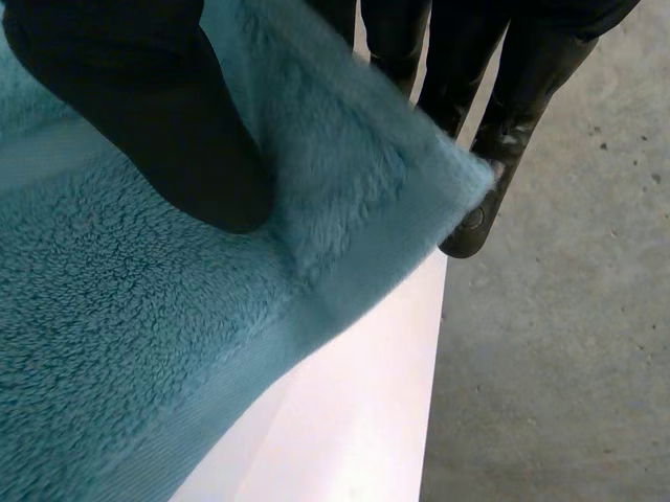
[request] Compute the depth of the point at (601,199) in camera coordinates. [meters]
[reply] About 0.520 meters
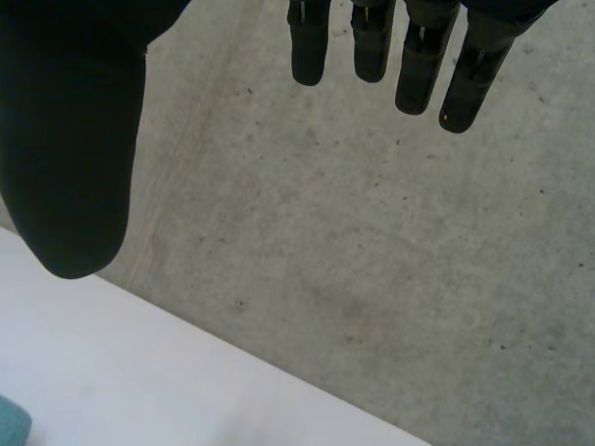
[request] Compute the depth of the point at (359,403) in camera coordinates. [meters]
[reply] About 0.689 meters
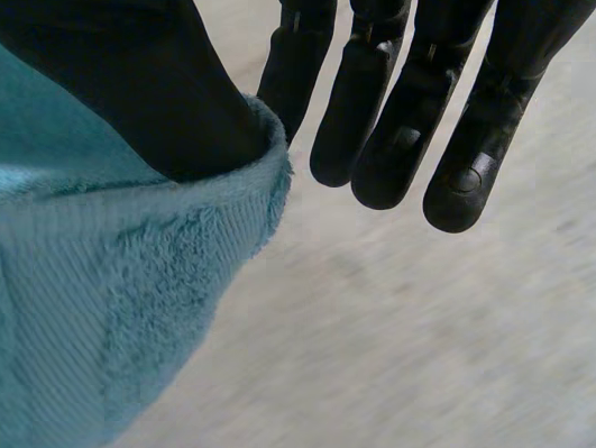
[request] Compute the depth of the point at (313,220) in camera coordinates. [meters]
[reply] About 0.580 meters
